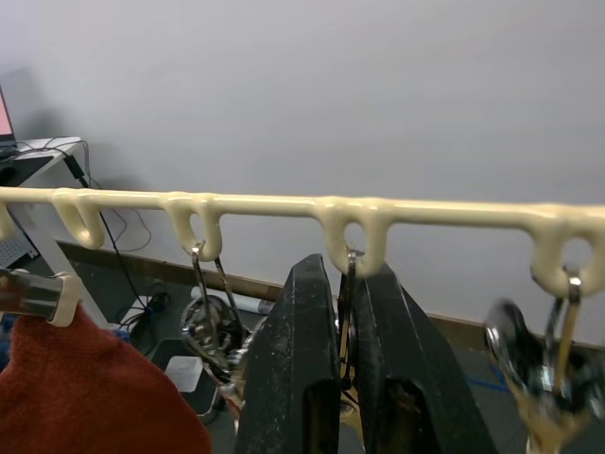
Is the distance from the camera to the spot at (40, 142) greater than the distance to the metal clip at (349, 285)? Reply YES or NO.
YES.
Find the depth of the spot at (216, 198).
~9.1 centimetres.
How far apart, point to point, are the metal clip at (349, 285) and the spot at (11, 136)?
~125.0 centimetres.
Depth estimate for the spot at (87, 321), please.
~17.2 centimetres.
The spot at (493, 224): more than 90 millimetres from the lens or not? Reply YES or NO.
NO.
